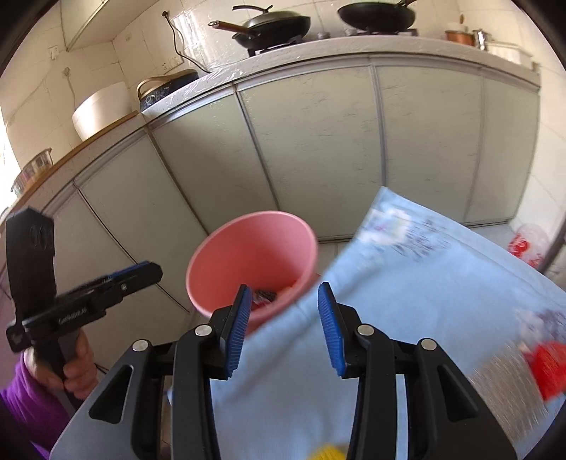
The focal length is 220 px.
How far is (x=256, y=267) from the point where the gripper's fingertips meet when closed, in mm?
352

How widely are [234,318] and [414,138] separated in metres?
0.700

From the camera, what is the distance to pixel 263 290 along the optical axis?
0.503 m

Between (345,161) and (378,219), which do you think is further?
(345,161)

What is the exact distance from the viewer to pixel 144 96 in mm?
622

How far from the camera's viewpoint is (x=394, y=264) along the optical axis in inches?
10.02

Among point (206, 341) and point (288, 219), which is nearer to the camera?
point (206, 341)

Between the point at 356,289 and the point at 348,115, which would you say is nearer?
the point at 356,289

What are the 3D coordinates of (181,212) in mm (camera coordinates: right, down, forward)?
(-419, -85, 820)

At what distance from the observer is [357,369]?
61mm

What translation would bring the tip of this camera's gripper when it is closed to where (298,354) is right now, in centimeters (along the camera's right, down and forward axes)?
(1.6, 9.8, 8.5)

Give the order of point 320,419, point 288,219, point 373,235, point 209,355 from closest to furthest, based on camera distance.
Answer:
point 209,355, point 320,419, point 373,235, point 288,219

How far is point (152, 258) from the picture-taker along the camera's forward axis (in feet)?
2.148

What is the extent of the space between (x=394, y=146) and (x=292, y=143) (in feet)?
1.049

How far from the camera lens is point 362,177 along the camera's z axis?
672 mm

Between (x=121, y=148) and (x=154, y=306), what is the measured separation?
543 millimetres

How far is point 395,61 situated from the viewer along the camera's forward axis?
388 mm

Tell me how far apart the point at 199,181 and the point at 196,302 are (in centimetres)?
60.5

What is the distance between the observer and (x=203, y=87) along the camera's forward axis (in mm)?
509

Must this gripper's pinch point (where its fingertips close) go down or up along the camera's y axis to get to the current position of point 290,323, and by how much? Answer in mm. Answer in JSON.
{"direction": "down", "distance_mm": 69}

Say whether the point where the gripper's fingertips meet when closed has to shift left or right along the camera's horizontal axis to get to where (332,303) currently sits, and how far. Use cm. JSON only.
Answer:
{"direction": "right", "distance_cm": 2.2}

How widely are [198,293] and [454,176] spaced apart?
844mm

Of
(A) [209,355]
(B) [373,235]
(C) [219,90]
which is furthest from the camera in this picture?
(C) [219,90]

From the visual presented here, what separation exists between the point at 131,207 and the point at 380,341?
0.743 m

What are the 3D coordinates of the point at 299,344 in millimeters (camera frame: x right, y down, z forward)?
(18, 125, 222)

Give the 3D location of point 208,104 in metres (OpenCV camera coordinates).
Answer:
(-0.231, -0.397, 0.561)

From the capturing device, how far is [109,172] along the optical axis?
486 mm
